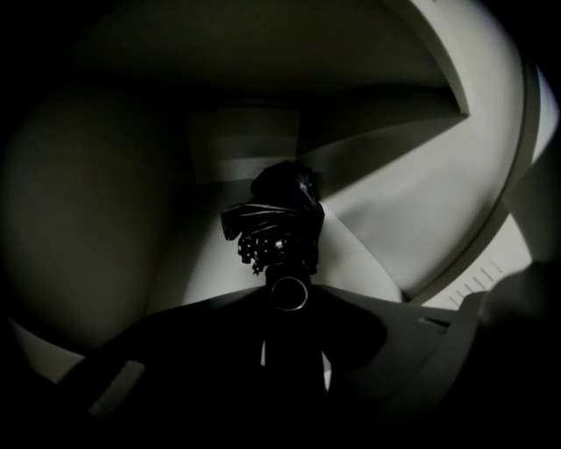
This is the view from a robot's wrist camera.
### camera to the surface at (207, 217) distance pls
213 mm

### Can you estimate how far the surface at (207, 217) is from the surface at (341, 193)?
241 mm

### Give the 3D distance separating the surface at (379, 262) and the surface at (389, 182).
107 mm

